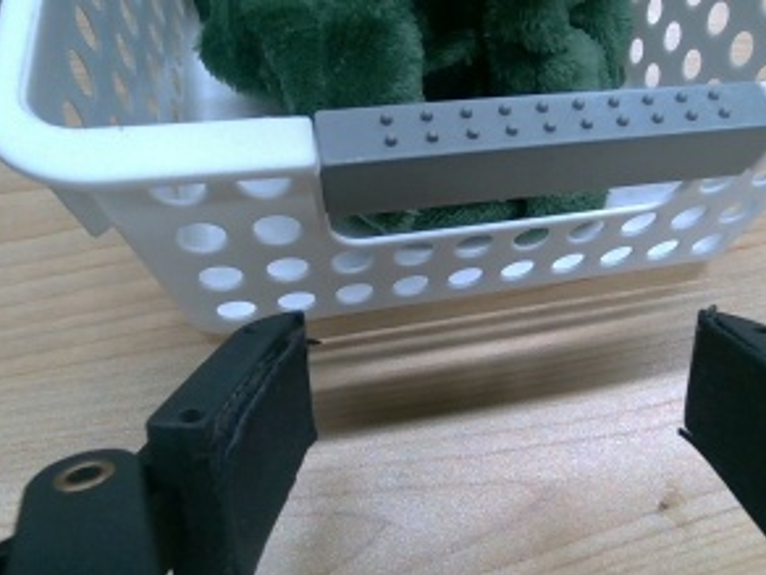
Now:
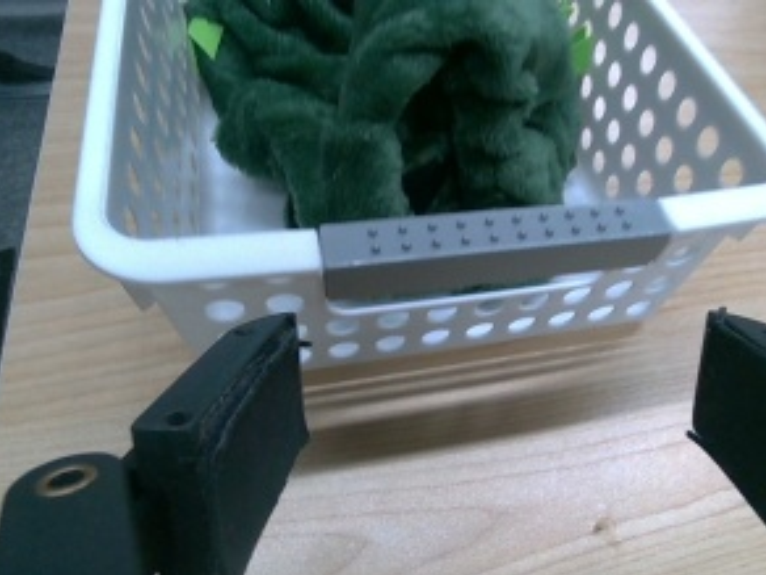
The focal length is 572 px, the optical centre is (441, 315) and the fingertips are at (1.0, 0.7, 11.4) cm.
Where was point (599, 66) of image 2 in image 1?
out of view
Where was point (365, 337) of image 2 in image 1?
[380, 277]
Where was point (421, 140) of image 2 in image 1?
[444, 39]
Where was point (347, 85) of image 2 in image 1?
out of view
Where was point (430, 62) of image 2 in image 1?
out of view
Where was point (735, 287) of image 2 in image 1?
out of view
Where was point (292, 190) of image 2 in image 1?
[288, 99]
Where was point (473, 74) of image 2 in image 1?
out of view
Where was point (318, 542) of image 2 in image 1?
[328, 523]
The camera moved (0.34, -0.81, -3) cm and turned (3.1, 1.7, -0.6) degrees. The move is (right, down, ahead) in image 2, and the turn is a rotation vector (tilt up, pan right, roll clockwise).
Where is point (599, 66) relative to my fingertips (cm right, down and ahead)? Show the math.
Same point in image 1: out of view, so can't triangulate
Depth by eye ~ 22.3 cm
Right of the camera = (x - centre x) * depth / focal length = (599 - 441) * 22.3 / 572 = 6.2 cm
Down from the camera = (y - centre y) * depth / focal length = (66 - 315) * 22.3 / 572 = -9.7 cm
Offset = (right, down, depth) - fingertips = (6.2, -9.7, 22.3) - (1.0, 0.7, 11.4) = (5.2, -10.4, 10.9) cm
Between the fingers? no
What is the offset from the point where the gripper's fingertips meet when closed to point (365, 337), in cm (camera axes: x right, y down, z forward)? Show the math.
Same point in image 1: (380, 277)
Lens distortion: small
Corrected for the turn = (380, 277) rotated by (-3.1, -1.7, 0.6) degrees = (363, 307)
Disparity in y = 307 - 337 = -30 px
Pixels from centre = 307 - 315 = -8 px
Depth = (focal length * move down - pixels from centre * move ahead) / disparity = (572 * (-0.81) - (-8) * (-3)) / (-30) = (-463.32 - 24) / (-30) = -487.32 / (-30) = 16.2 cm
Right of the camera = (x - centre x) * depth / focal length = (365 - 441) * 16.2 / 572 = -2.2 cm
Down from the camera = (y - centre y) * depth / focal length = (337 - 315) * 16.2 / 572 = 0.6 cm
Offset = (right, down, depth) - fingertips = (-2.2, 0.6, 16.2) - (1.0, 0.7, 11.4) = (-3.2, -0.1, 4.8) cm
Between the fingers? no
